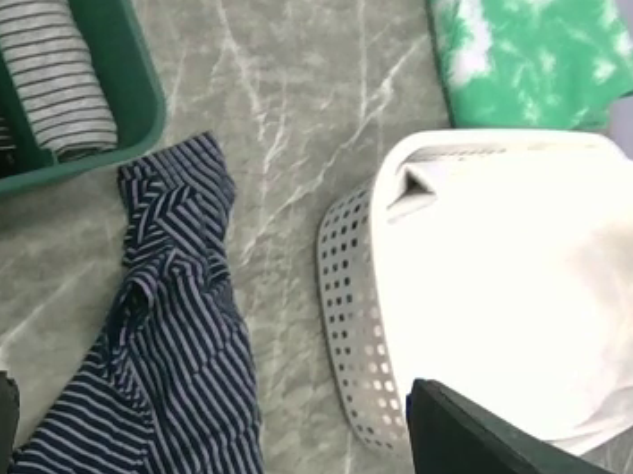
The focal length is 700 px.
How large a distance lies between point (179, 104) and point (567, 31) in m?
0.451

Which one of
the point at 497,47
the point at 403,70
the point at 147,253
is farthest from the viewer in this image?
the point at 497,47

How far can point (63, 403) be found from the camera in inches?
13.91

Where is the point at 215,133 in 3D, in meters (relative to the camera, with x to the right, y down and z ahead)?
(-0.068, -0.068, 0.468)

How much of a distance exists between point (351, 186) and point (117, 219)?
19.9 cm

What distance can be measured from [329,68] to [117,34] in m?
0.232

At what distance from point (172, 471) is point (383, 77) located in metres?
0.363

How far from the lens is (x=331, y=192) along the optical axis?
0.528m

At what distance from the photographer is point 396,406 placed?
431 mm

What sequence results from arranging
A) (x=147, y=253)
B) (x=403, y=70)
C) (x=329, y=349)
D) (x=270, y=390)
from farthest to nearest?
1. (x=403, y=70)
2. (x=329, y=349)
3. (x=270, y=390)
4. (x=147, y=253)

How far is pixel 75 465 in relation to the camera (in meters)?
0.344

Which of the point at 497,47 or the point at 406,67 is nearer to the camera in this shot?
the point at 406,67

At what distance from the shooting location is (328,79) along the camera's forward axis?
1.802ft

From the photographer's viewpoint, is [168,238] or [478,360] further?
[478,360]

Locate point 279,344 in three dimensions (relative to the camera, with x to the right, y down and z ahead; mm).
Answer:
(-25, 72, 469)

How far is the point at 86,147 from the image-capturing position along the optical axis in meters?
0.338

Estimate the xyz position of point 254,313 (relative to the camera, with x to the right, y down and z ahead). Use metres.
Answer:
(-0.041, 0.051, 0.460)

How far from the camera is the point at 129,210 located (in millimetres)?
409

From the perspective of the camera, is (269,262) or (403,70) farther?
(403,70)

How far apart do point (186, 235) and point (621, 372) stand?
401 millimetres

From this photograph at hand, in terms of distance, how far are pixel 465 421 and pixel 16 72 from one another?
0.290 m

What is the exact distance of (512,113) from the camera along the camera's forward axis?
0.639 meters

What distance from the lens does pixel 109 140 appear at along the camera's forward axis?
0.350 metres
